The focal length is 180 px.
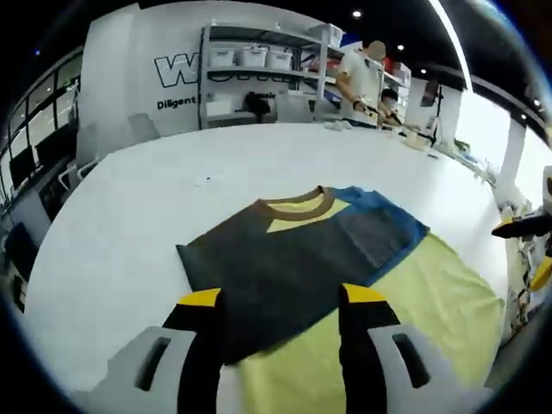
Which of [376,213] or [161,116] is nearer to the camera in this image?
[376,213]

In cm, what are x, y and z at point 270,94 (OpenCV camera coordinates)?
(-15.3, -170.7, 240.6)

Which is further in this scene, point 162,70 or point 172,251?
point 162,70

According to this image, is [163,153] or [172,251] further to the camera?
[163,153]

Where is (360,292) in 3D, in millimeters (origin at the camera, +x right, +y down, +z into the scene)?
(43, 46, 84)

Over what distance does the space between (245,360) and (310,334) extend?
59 mm

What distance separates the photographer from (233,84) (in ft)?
6.75

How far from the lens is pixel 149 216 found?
0.795 feet

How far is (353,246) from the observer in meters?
0.21

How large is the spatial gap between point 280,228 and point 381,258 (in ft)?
0.45

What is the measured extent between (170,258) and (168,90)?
2.49 metres

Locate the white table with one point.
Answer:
[112, 216]

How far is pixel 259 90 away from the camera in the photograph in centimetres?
228.2

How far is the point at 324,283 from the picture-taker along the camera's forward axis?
6.63 inches

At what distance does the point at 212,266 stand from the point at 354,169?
0.41m

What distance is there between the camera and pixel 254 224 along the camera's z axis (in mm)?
240

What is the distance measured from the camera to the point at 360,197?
31.3 cm

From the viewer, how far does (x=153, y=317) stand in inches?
4.69
